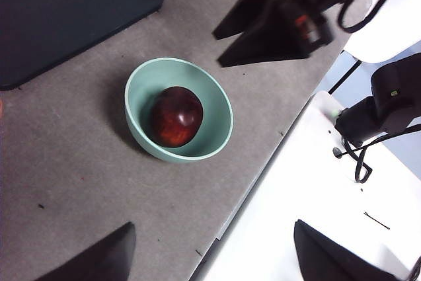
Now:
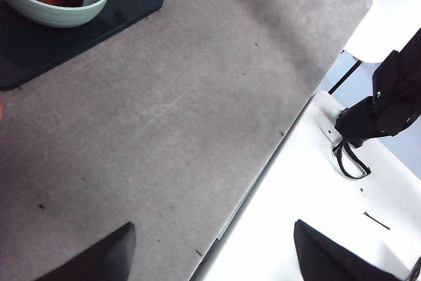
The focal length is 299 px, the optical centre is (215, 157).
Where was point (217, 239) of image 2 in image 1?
[216, 239]
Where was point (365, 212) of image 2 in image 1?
[364, 212]
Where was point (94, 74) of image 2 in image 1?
[93, 74]
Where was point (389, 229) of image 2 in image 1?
[389, 228]
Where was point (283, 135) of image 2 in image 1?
[282, 135]
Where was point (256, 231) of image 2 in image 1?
[256, 231]
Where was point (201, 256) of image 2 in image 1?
[201, 255]
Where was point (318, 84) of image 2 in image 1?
[317, 84]
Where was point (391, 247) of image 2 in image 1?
[391, 247]
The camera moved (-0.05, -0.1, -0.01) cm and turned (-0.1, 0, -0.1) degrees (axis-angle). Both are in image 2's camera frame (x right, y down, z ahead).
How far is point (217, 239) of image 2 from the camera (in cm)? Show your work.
In image 1: (216, 239)
Lens distortion: small
Without the rotation = (216, 239) rotated by (0.1, 0, 0.1) degrees = (216, 238)
Disparity in x = 216 − 217 = -1 px, too small to triangulate
Depth by eye ≈ 34.4 cm
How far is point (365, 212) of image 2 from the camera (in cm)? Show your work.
In image 1: (364, 212)
Lens distortion: small
Without the rotation = (364, 212) rotated by (0.1, 0, 0.1) degrees = (364, 212)
Disparity in x = 364 − 365 = -1 px, too small to triangulate
Depth by eye ≈ 46.9 cm
